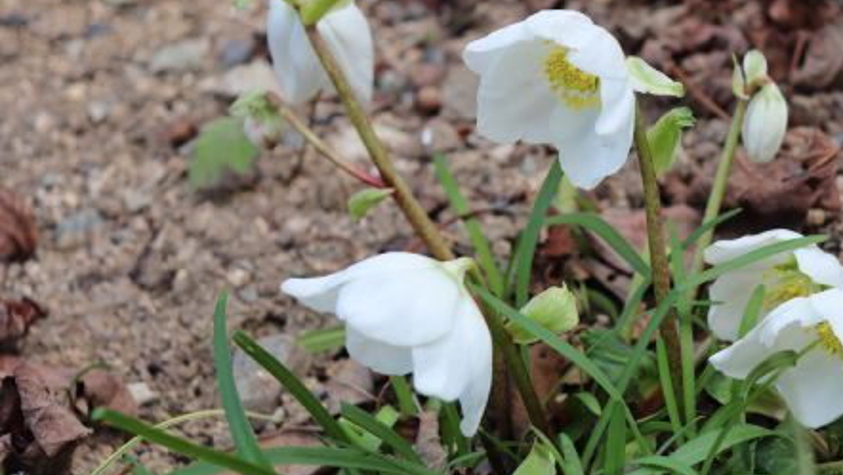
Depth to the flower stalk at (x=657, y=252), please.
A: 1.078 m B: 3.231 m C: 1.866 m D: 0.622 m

D

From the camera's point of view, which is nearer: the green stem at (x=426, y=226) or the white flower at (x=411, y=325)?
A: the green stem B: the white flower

B

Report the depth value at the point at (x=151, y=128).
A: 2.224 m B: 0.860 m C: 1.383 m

B

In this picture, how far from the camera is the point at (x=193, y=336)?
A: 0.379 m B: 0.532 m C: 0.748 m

C

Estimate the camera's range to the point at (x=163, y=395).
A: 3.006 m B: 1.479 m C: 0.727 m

C

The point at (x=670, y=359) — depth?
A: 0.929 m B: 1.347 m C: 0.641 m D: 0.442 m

C

